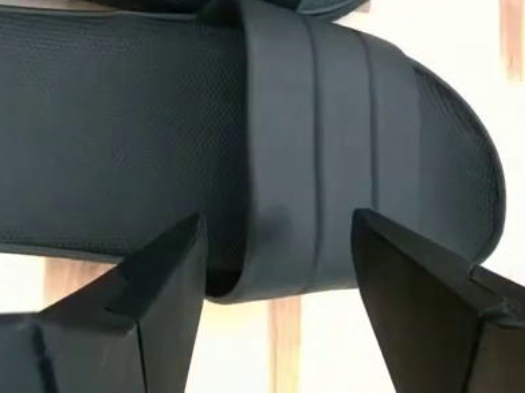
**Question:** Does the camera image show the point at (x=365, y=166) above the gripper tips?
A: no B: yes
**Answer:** B: yes

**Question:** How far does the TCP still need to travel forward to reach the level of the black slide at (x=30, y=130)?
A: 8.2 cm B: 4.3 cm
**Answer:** B: 4.3 cm

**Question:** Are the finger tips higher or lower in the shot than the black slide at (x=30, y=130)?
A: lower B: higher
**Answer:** A: lower

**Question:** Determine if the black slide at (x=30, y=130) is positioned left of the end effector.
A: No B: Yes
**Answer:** B: Yes

